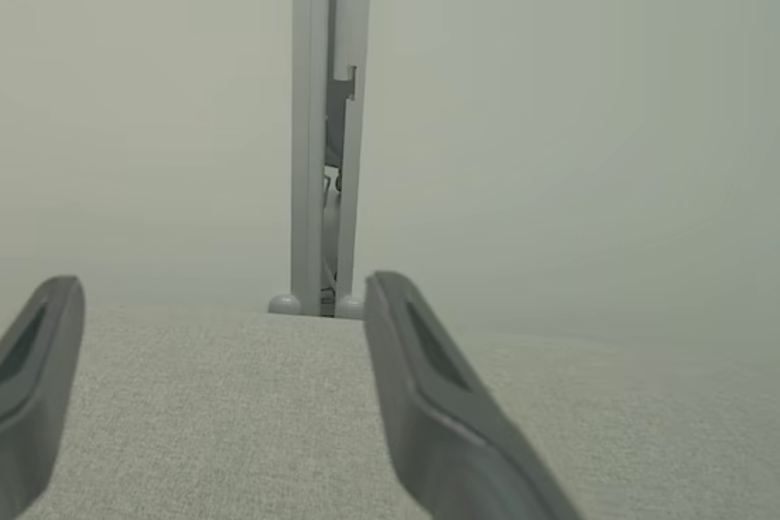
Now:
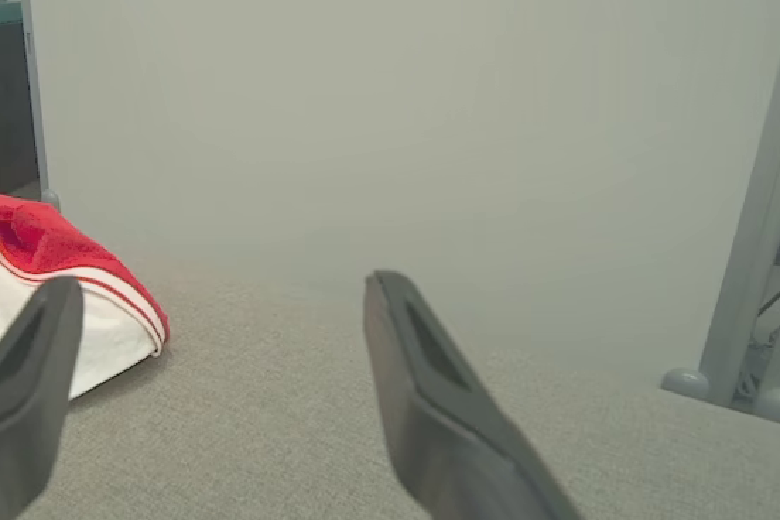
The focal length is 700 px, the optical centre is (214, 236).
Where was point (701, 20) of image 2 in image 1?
[231, 9]
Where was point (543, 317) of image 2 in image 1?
[170, 275]
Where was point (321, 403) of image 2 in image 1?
out of view
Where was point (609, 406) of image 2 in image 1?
[164, 327]
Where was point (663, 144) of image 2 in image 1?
[225, 114]
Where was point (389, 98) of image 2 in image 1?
[2, 98]
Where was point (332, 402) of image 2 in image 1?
out of view
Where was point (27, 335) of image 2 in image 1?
on the gripper
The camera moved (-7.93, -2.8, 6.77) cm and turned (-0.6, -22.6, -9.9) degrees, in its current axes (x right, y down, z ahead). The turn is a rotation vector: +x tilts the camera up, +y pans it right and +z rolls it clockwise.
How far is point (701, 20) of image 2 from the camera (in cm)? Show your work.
Same point in image 1: (231, 9)
Lens distortion: too large to triangulate
Estimated depth ~ 57.5 cm
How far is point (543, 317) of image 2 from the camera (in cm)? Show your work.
Same point in image 1: (170, 275)
Lens distortion: small
Without the rotation = (170, 275) rotated by (0.6, 22.6, 9.9) degrees = (448, 286)
Disparity in x = 448 - 543 = -95 px
Pixels from centre = 448 - 214 = 234 px
Depth = (focal length * move right - pixels from centre * move ahead) / disparity = (700 * (-7.93) - 234 * 6.77) / (-95) = (-5551 - 1584.18) / (-95) = -7135.18 / (-95) = 75.1 cm
